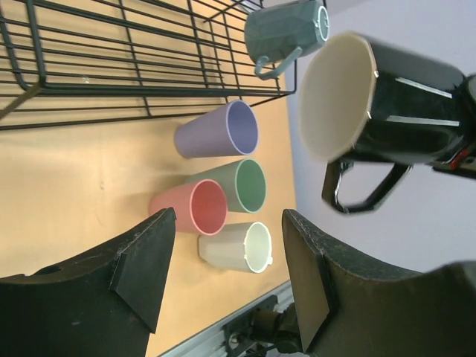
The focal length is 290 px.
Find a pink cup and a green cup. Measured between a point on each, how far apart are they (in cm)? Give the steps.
Pink cup: at (198, 204), depth ≈ 45.2 cm
Green cup: at (250, 193), depth ≈ 49.5 cm
Offset in the image plane ≈ 8.2 cm
Depth offset = 49.5 − 45.2 = 4.3 cm
Total distance = √(offset in the image plane² + depth offset²) = √(8.2² + 4.3²) = 9.3 cm
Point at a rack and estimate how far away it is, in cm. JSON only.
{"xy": [86, 61], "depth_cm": 38.5}
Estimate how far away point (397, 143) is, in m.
0.177
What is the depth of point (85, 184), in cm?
37.1
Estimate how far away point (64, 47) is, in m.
0.363
